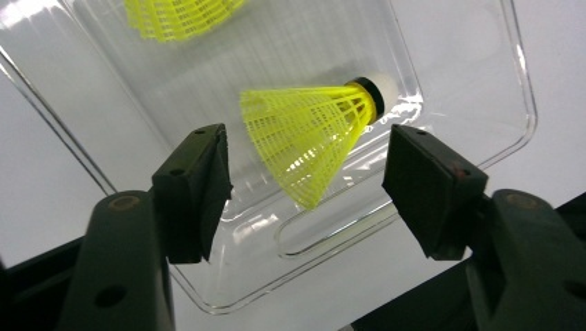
1. How much deeper does the surface at (292,14) sit in the image than the surface at (336,115) in cm? No need to be exact.
2 centimetres
2. At what distance from the camera does the shuttlecock at (311,138) appear?
1: 14 centimetres 2: 8 centimetres 3: 5 centimetres
1
3. For this image, determine the depth of the surface at (60,237).
1: 11 centimetres 2: 18 centimetres
2
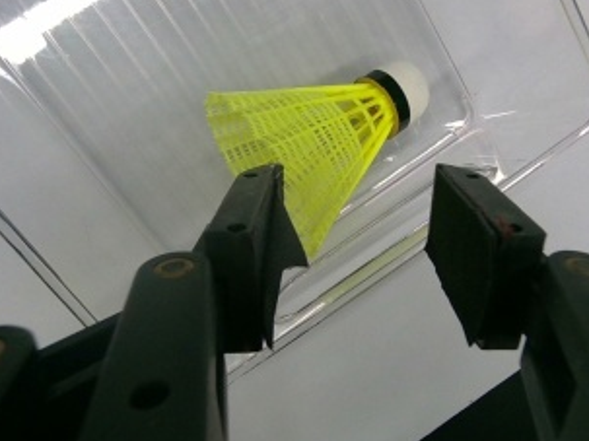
4. How much deeper does the surface at (306,70) sit in the image than the surface at (521,247)?
1: 6 centimetres 2: 3 centimetres 3: 10 centimetres 4: 2 centimetres
3
5. At what distance from the camera does the yellow shuttlecock at (323,133) appear?
1: 22 centimetres 2: 36 centimetres 3: 9 centimetres 4: 14 centimetres
4
6. For this image, determine the depth of the surface at (35,300).
1: 9 centimetres 2: 19 centimetres 3: 4 centimetres
2
